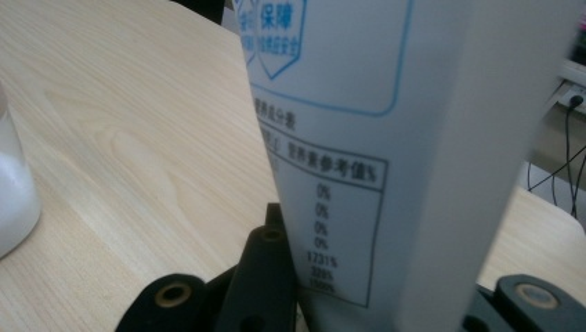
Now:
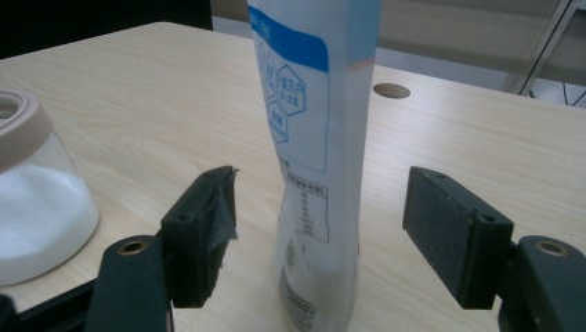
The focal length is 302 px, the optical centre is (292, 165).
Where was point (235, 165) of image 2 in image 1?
[214, 188]
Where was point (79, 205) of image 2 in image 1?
[15, 205]
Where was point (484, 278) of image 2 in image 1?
on the gripper
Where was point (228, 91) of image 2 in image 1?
[224, 99]
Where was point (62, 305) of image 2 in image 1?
on the gripper
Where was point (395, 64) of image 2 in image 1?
hidden
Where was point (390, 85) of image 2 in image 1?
hidden
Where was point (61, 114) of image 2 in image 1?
[29, 74]
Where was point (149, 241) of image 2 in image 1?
on the gripper
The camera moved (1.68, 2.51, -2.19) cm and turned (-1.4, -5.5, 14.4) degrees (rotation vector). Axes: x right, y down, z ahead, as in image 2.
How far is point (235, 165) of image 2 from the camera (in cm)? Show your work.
Same point in image 1: (214, 188)
Lens distortion: small
Corrected for the turn = (214, 188) rotated by (1.4, 5.5, -14.4) degrees = (251, 195)
Parallax in y = 195 - 165 = 30 px
Pixels from centre = 195 - 165 = 30 px
Depth = (focal length × move down - pixels from centre × move ahead) / parallax = (302 × 2.51 - 30 × (-2.19)) / 30 = (758.02 - (-65.7)) / 30 = 823.72 / 30 = 27.5 cm
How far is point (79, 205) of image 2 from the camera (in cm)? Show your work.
Same point in image 1: (15, 205)
Lens distortion: small
Corrected for the turn = (15, 205) rotated by (1.4, 5.5, -14.4) degrees = (81, 254)
Parallax in y = 254 - 205 = 49 px
Pixels from centre = 254 - 165 = 89 px
Depth = (focal length × move down - pixels from centre × move ahead) / parallax = (302 × 2.51 - 89 × (-2.19)) / 49 = (758.02 - (-194.91)) / 49 = 952.93 / 49 = 19.4 cm
